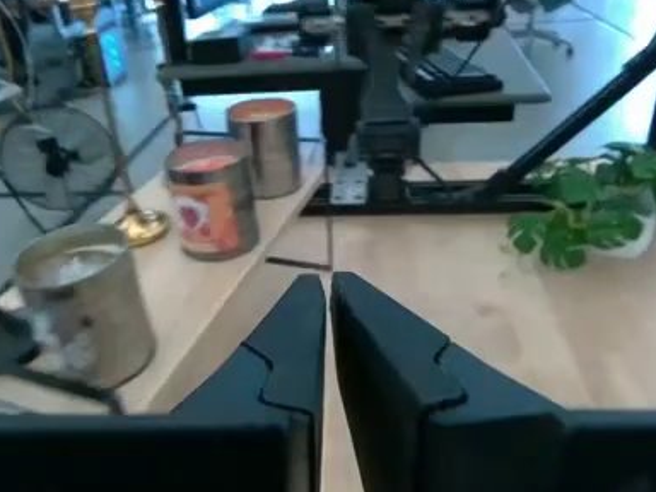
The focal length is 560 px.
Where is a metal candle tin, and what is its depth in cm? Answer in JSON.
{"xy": [87, 340], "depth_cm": 34.9}
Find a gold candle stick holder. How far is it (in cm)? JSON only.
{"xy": [146, 222], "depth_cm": 55.4}
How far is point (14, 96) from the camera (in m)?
4.310
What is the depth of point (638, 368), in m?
0.525
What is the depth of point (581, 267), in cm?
67.0
